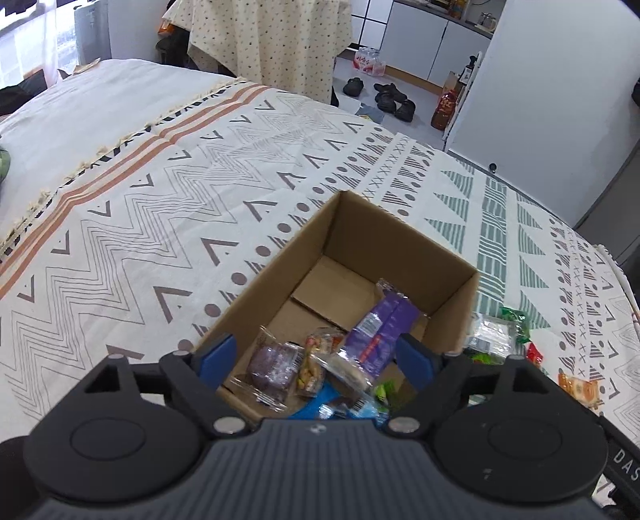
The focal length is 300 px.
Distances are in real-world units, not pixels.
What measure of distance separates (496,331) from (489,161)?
55.61 inches

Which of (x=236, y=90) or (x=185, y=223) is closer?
(x=185, y=223)

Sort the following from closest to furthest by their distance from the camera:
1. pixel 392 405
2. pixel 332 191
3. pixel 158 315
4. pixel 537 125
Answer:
pixel 392 405
pixel 158 315
pixel 332 191
pixel 537 125

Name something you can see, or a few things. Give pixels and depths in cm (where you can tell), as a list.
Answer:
- purple packet (379, 324): 24.3 cm
- open cardboard box (279, 275)
- bedspread (159, 224): 32.7 cm

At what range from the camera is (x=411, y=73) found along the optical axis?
208.3cm

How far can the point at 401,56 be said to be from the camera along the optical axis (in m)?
2.003

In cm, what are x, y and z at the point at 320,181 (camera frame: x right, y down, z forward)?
(0.4, -12.4, 42.5)

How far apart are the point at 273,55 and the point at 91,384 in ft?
2.822

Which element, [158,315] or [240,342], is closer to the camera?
[240,342]

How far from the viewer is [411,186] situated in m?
0.465

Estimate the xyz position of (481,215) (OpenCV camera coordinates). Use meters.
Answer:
(0.284, -0.087, 0.454)

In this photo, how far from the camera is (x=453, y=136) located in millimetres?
1372

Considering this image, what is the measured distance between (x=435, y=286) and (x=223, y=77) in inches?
27.90

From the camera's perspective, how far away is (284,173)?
421 mm

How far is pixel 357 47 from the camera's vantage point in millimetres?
2439

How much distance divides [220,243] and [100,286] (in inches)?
5.95

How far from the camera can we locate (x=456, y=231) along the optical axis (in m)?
0.419

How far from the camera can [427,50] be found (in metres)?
1.851
